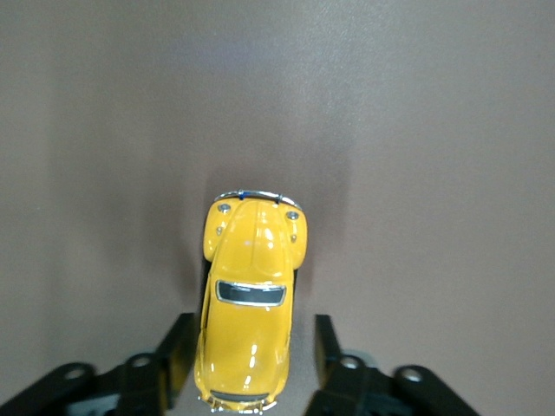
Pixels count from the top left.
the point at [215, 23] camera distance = 15 centimetres
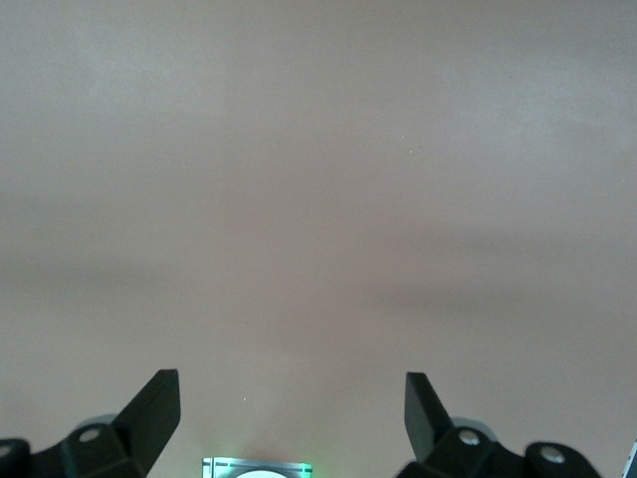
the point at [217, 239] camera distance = 57 centimetres
